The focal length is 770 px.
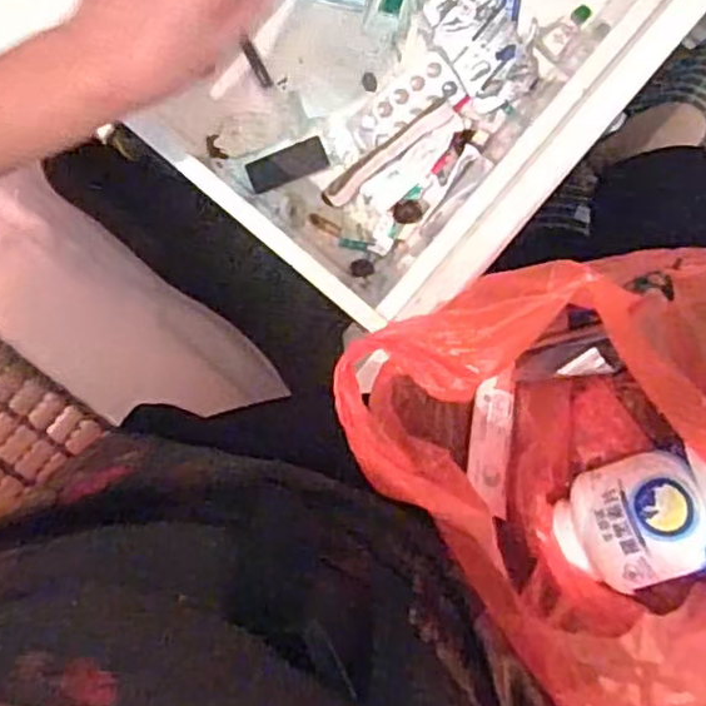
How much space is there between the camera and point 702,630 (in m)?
0.363

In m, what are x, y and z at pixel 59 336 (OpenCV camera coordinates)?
(-0.215, -0.016, 0.558)

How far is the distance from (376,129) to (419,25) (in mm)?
91

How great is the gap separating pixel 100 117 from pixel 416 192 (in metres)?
0.305

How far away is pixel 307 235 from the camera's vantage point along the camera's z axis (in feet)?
2.046

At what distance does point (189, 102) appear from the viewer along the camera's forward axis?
59.4cm

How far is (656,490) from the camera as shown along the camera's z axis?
1.226ft

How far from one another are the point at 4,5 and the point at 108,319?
0.797ft

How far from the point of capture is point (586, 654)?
35.7 centimetres

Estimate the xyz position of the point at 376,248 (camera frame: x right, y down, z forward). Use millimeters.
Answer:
(18, -89, 619)

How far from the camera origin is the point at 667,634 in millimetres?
352

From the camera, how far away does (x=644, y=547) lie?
37.5 centimetres

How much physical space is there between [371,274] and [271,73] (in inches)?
7.28

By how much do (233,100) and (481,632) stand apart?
0.419 metres

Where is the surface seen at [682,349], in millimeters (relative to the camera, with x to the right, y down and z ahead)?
(159, -5, 382)

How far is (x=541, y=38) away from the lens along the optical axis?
1.926ft

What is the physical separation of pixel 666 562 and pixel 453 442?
0.418ft

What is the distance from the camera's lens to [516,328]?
1.165 feet
